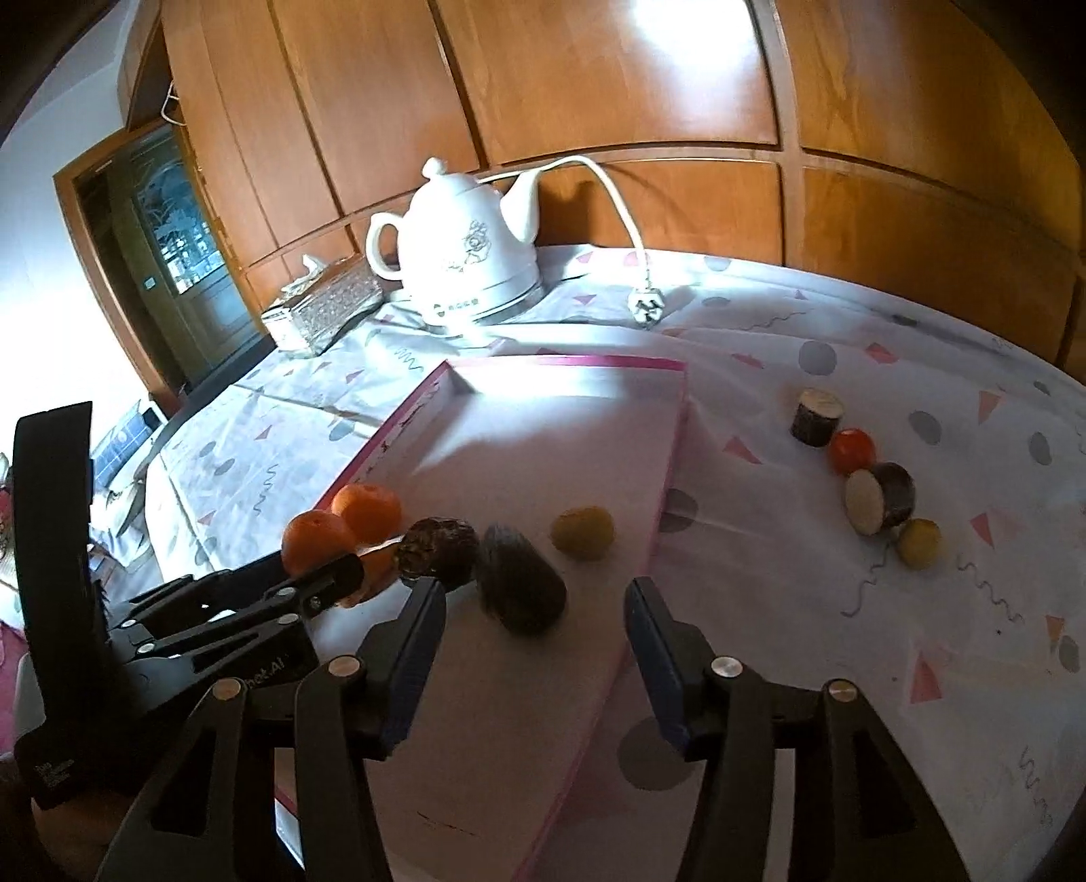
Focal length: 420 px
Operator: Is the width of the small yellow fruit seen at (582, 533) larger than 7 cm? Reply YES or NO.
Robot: NO
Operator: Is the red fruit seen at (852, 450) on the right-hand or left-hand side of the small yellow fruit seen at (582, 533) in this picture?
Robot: right
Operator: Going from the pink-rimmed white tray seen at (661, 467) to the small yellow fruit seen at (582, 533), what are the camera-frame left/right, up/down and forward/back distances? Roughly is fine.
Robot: 5 cm left; 3 cm down; 4 cm back
